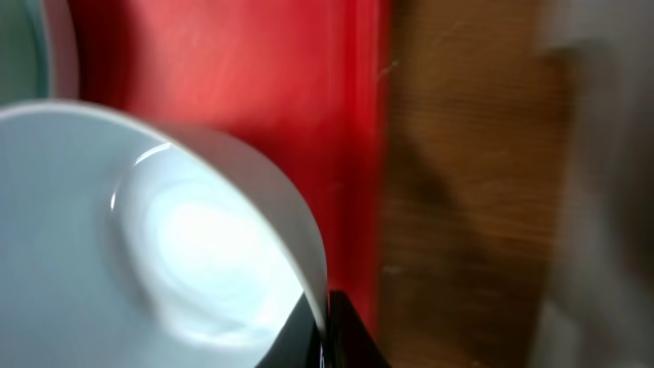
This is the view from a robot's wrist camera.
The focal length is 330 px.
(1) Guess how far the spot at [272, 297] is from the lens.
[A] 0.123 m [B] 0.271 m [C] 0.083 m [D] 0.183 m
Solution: A
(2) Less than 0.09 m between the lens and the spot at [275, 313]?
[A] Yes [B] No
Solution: B
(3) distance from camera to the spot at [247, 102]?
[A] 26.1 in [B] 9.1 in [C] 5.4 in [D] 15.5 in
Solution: C
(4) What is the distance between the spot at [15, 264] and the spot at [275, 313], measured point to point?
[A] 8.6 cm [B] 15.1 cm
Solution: A
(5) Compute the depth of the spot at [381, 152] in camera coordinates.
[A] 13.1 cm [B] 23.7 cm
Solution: A
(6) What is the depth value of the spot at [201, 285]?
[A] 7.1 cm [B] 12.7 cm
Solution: B
